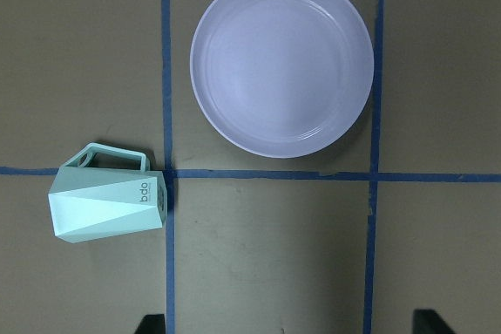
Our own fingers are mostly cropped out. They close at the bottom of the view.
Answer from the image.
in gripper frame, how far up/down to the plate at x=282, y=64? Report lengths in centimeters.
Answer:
up by 14.9 cm
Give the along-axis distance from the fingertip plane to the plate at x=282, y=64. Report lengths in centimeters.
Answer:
31.8 cm
